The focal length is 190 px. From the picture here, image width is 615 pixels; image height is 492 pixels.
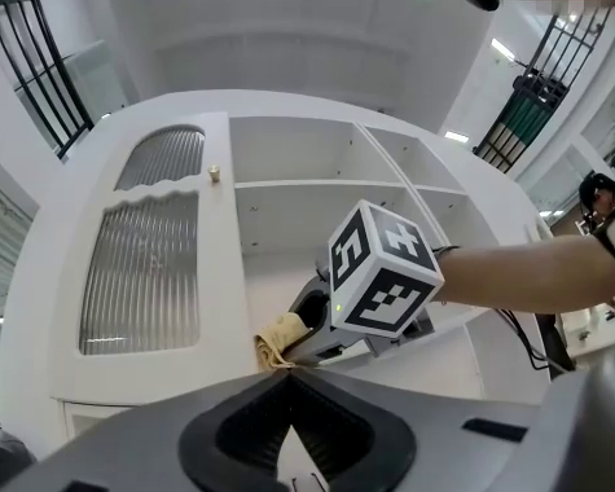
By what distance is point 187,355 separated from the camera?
0.535ft

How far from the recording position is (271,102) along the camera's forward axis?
1.156 metres

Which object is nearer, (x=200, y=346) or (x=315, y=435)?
(x=315, y=435)

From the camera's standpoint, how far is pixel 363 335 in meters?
0.155

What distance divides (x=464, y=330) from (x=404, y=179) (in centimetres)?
55.3

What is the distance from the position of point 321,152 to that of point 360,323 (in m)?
0.629

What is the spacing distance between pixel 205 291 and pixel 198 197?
0.165 m

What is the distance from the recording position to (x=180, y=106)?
1058 millimetres

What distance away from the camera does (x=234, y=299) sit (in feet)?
0.686

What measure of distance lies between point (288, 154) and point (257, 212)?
0.325m

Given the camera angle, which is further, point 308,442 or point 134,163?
point 134,163

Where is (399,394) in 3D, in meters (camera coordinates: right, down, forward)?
(0.041, 0.061, 0.066)

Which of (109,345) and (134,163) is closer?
(109,345)

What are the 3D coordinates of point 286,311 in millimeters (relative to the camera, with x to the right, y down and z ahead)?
(-50, 164, 468)

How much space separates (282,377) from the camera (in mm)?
88

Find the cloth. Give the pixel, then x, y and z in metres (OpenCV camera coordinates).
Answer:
(280,339), at (-0.030, 0.108, 0.207)

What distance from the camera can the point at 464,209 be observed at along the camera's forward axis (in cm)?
55.7

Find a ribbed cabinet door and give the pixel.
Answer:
(141, 273)

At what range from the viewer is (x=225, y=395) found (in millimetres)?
64
